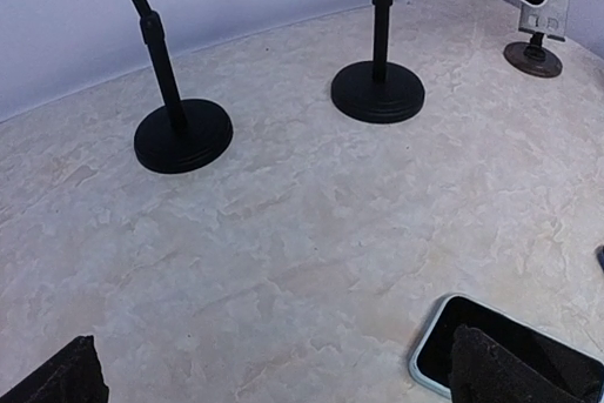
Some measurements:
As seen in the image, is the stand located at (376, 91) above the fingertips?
yes
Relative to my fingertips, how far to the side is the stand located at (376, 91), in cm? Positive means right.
+12.0
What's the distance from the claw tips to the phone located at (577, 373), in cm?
26.9
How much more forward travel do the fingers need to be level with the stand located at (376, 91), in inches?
15.0
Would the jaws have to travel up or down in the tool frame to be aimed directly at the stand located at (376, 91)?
down
